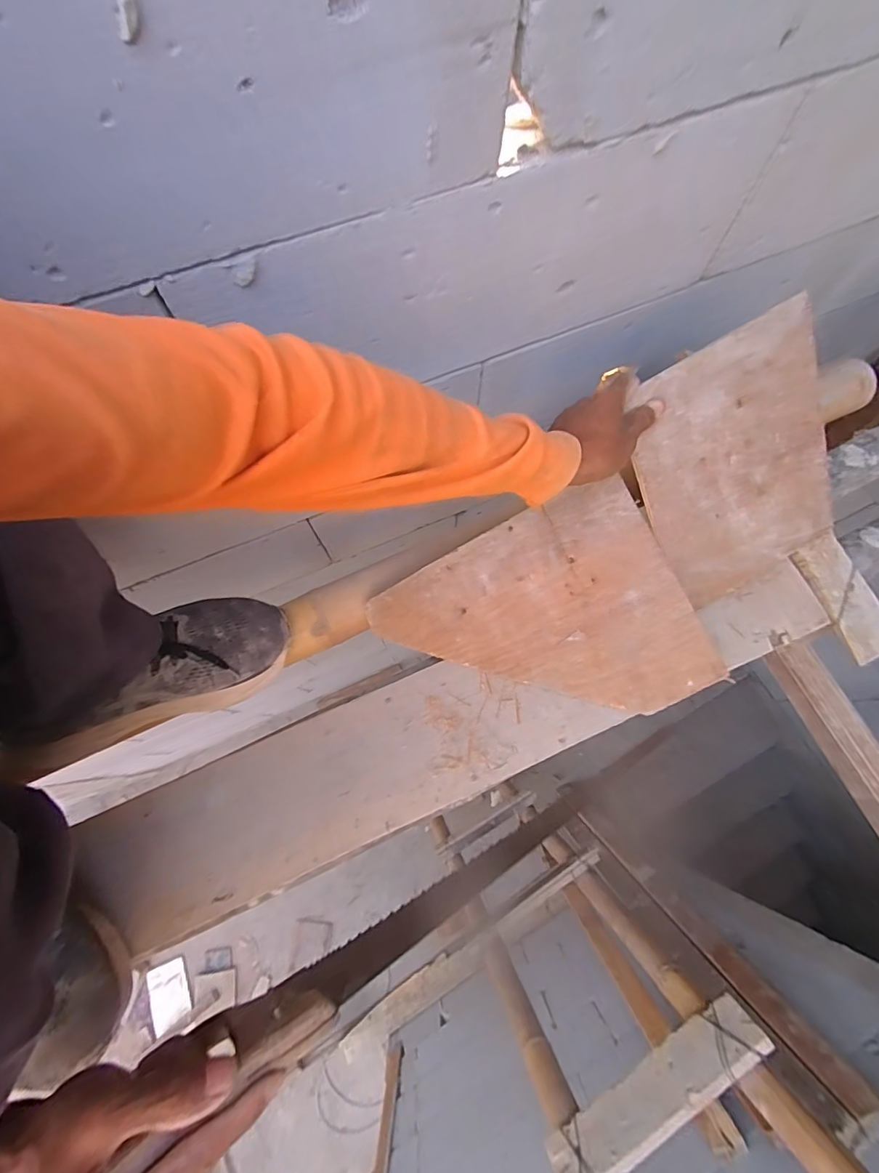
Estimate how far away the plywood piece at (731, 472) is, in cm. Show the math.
Edges: (805, 294), (697, 609)
Physical span ≈ 34.6 cm
Apparent span = sqrt((805 - 697)^2 + (609 - 294)^2) = 333 px
Focal length ≈ 470 px
Depth = focal length * physical span / apparent span = 470 * 34.6 / 333 = 48.8 cm
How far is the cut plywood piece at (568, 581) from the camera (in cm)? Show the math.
Edges: (374, 634), (629, 494)
Physical span ≈ 31.0 cm
Apparent span = sqrt((629 - 374)^2 + (634 - 494)^2) = 291 px
Depth = focal length * physical span / apparent span = 470 * 31.0 / 291 = 50.1 cm
